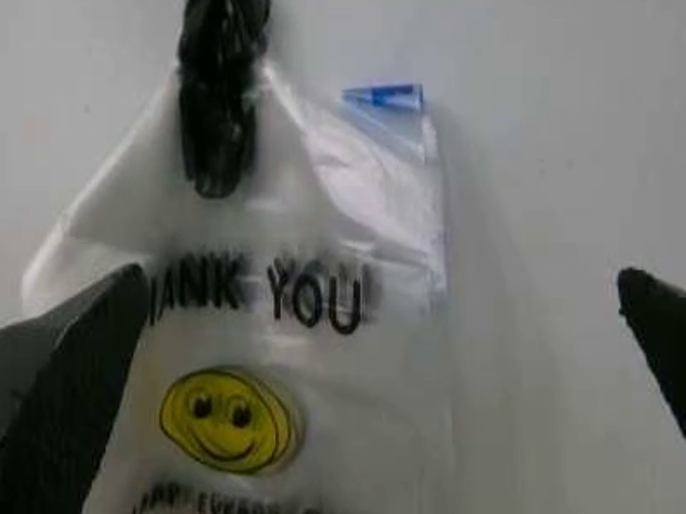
Prompt: Can you measure the spot at <551, 194> to the spot at <511, 217>? Give it in centimeters.
Response: 3.0 cm.

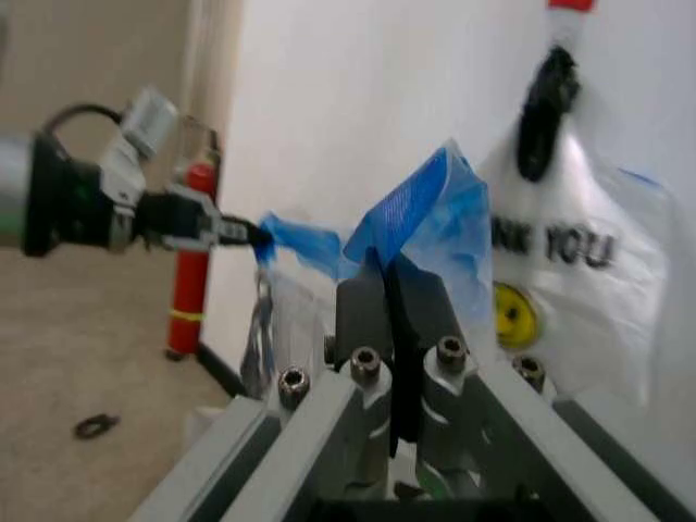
Prompt: Can you measure the spot at <247, 74> to the spot at <377, 78>? Give it in centimeters.
Response: 41.9 cm.

